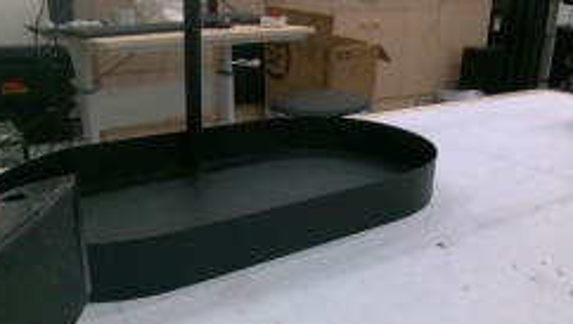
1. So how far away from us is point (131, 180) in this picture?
Approximately 14 in
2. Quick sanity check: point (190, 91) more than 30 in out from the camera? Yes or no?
No
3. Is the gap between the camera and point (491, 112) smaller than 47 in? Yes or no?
Yes
